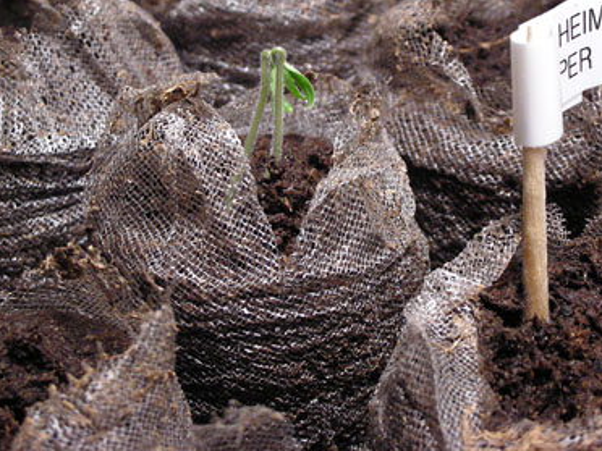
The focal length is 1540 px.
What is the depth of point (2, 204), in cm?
20.2
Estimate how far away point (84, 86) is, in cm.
21.0
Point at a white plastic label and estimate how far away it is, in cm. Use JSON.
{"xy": [562, 62], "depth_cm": 16.6}
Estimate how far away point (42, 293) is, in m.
0.172
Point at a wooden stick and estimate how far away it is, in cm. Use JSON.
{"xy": [534, 235], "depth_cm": 16.5}
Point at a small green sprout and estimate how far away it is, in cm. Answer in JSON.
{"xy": [274, 94], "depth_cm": 18.7}
